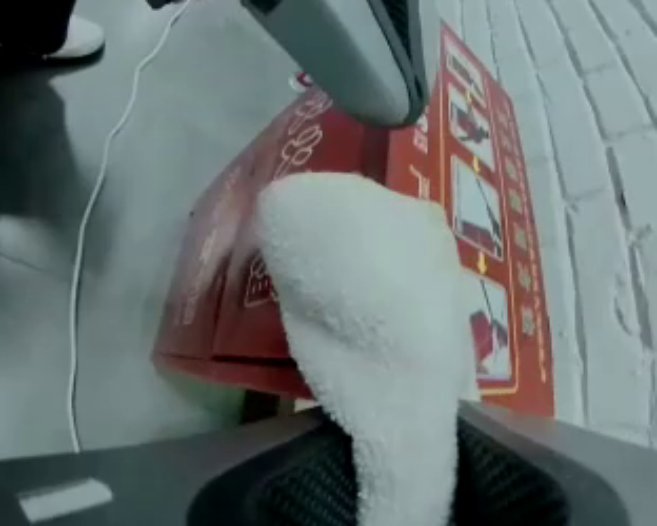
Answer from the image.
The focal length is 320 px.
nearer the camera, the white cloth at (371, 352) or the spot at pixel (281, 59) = The white cloth at (371, 352)
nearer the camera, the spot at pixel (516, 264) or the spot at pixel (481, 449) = The spot at pixel (481, 449)
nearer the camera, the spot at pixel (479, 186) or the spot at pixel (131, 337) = The spot at pixel (479, 186)
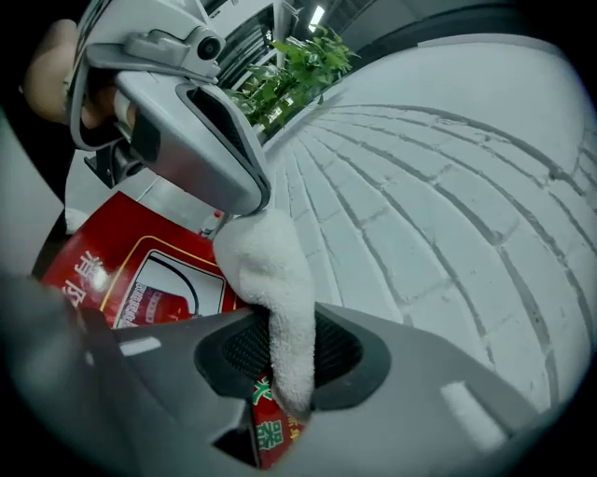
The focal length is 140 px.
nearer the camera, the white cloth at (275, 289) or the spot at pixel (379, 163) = The white cloth at (275, 289)
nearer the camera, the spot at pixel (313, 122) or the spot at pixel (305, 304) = The spot at pixel (305, 304)
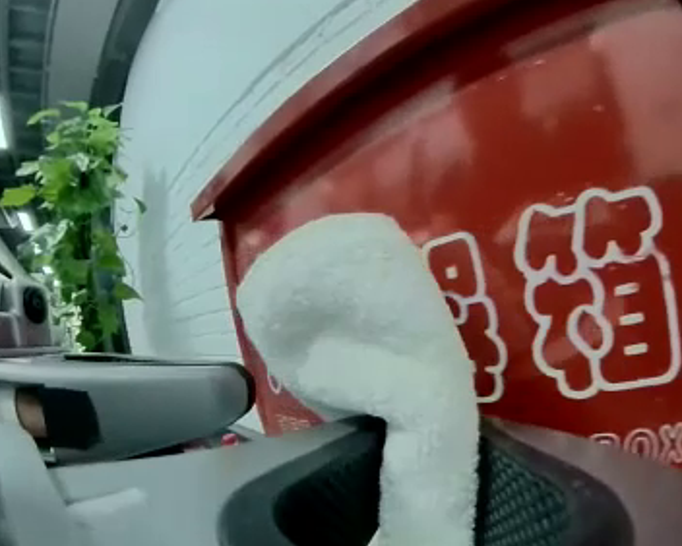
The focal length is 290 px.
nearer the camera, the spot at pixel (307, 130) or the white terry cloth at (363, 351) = The white terry cloth at (363, 351)
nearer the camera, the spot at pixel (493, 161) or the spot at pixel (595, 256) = The spot at pixel (595, 256)
